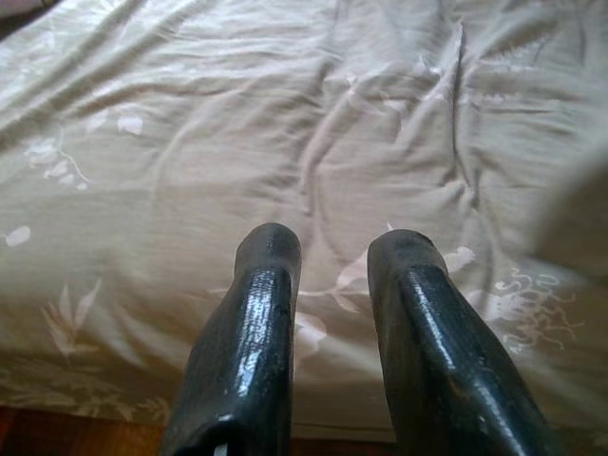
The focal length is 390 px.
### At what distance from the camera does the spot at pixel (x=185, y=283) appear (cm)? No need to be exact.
~30 cm

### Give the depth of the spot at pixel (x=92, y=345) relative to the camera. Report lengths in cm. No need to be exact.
~31 cm

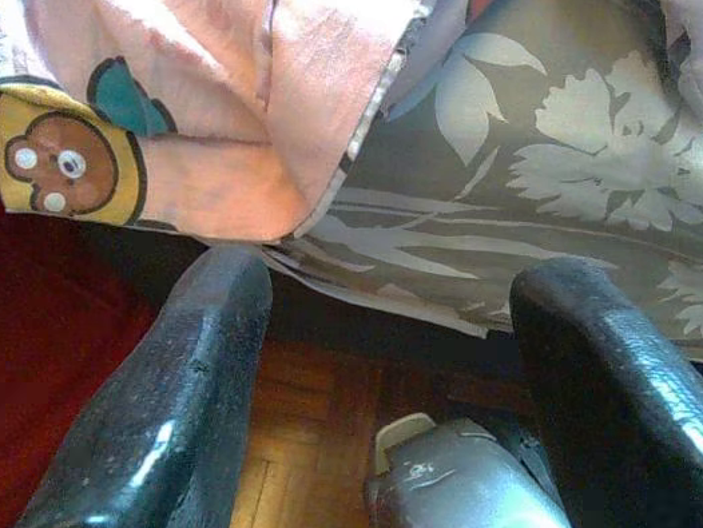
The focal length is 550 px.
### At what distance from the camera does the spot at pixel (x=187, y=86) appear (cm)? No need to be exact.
~25 cm

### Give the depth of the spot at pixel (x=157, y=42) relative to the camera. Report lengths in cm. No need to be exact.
~24 cm

